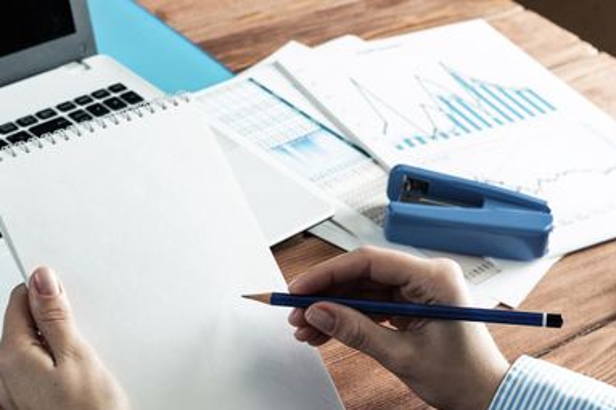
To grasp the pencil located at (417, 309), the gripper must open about 7 millimetres.
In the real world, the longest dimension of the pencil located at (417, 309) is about 167 millimetres.
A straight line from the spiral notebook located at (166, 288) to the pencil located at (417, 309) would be 134 millimetres long.
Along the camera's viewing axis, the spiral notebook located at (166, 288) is 777 millimetres out.
